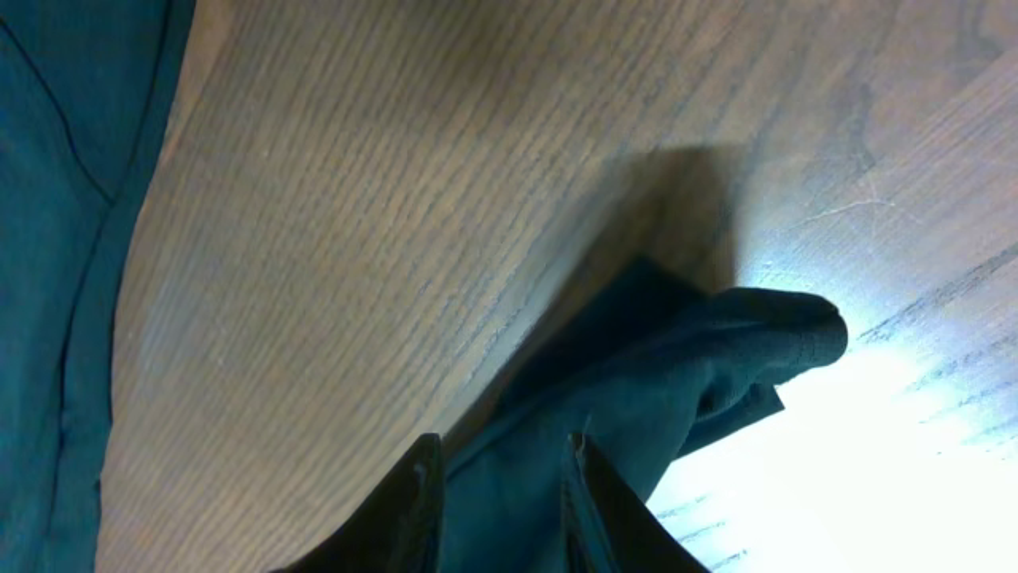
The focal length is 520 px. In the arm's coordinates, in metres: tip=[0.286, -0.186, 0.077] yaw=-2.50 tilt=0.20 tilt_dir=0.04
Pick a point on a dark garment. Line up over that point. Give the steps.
Dark garment: at (89, 53)
Spot straight below the gripper: (548, 306)
Gap right in the image ≈ -0.158 m
Gap up in the image ≈ 0.083 m
Image right, in the arm's axes = (cos(yaw), sin(yaw)) = (cos(-2.50), sin(-2.50)) = (-0.801, -0.598)
Image up, in the arm's axes = (-sin(yaw), cos(yaw)) = (0.598, -0.801)
Move = gap right * image right + gap up * image up = -0.158 * (-0.801, -0.598) + 0.083 * (0.598, -0.801) = (0.176, 0.028) m
Target = tip + move = (0.286, -0.186) + (0.176, 0.028) = (0.462, -0.158) m
Distance to move = sqrt(0.176^2 + 0.028^2) = 0.178 m
Lined up already (within 0.02 m)? 0.178 >= 0.02, so no
